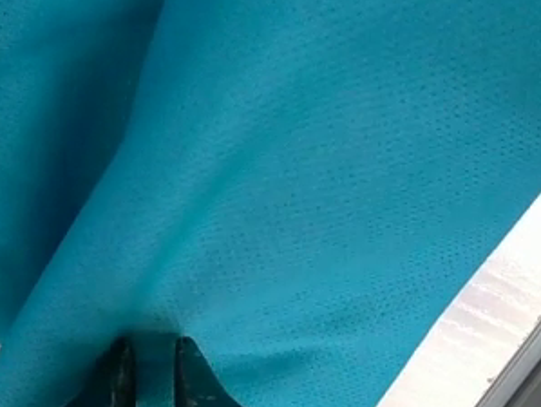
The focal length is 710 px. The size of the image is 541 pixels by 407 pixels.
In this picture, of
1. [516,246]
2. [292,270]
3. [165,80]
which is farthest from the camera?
[516,246]

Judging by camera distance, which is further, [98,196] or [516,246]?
[516,246]

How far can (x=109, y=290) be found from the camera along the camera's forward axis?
130mm

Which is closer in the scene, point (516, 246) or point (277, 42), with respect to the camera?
point (277, 42)

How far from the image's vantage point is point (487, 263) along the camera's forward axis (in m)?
0.199

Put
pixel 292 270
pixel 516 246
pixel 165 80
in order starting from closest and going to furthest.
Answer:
pixel 165 80, pixel 292 270, pixel 516 246

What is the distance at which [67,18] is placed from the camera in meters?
0.127

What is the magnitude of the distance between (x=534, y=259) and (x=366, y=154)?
3.39 inches

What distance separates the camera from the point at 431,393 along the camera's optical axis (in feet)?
0.694

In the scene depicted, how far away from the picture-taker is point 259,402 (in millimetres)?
163

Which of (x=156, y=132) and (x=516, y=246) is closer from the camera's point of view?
(x=156, y=132)

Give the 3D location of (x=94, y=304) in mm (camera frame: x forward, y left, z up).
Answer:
(130, 33, -19)

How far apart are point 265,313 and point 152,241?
0.034m

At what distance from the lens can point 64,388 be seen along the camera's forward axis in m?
0.136

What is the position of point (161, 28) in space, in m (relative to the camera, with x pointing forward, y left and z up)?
(0.122, 0.019, 0.030)

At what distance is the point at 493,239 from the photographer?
164 millimetres

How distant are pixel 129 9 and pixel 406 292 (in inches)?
3.32

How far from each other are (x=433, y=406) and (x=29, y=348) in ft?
0.428

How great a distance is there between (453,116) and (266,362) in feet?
0.214

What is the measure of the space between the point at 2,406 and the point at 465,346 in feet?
0.435

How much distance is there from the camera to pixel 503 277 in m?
0.203

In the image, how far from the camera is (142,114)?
0.123 m

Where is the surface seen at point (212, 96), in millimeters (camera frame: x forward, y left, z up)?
(121, 10, 18)
